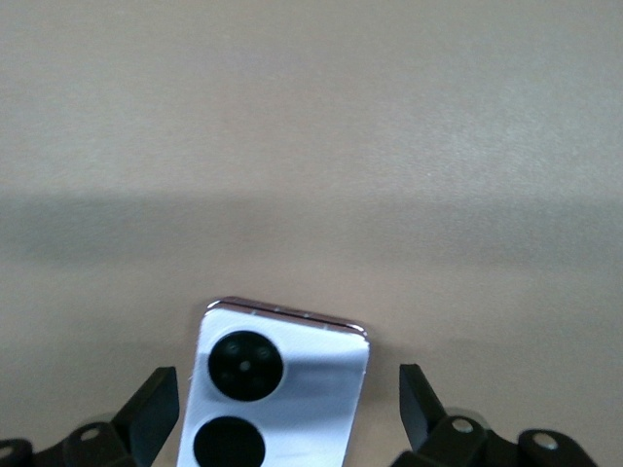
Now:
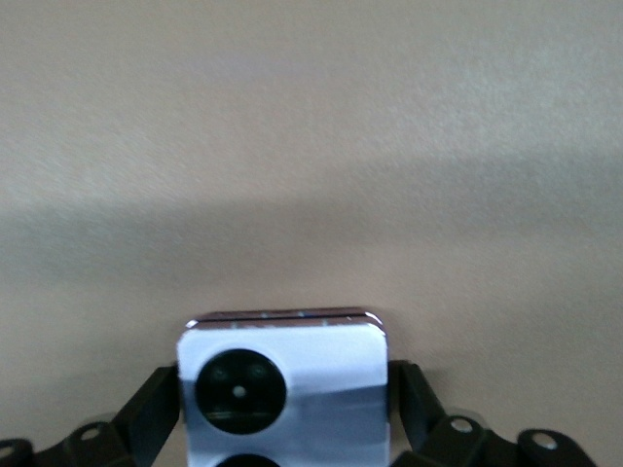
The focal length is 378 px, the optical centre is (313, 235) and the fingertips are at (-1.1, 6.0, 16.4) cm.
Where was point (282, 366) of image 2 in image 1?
[283, 353]
